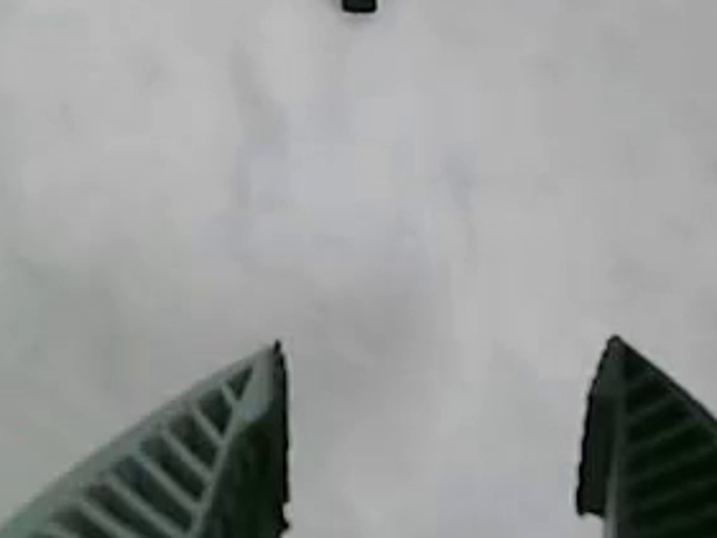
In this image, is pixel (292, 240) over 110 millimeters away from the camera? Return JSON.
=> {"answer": true}
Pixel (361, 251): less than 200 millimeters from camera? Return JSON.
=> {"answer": true}
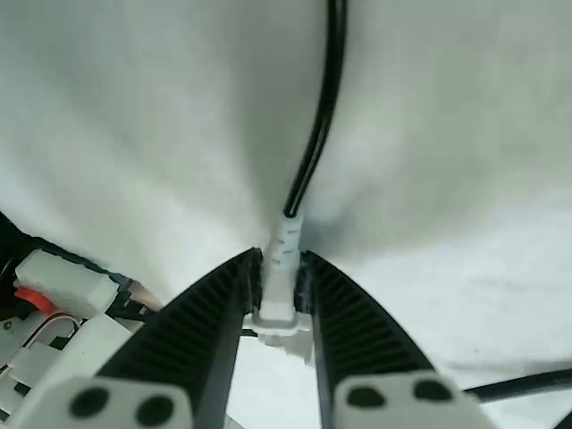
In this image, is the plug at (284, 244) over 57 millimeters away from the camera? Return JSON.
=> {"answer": true}
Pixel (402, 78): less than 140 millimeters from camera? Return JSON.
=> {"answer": true}
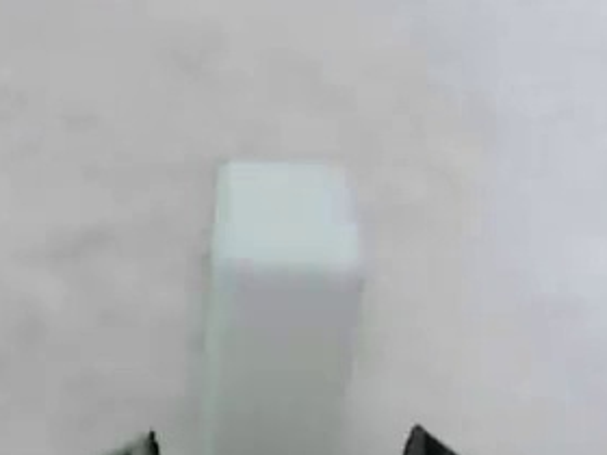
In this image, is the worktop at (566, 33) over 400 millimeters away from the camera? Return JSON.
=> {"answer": false}
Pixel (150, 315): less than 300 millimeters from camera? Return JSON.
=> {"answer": true}
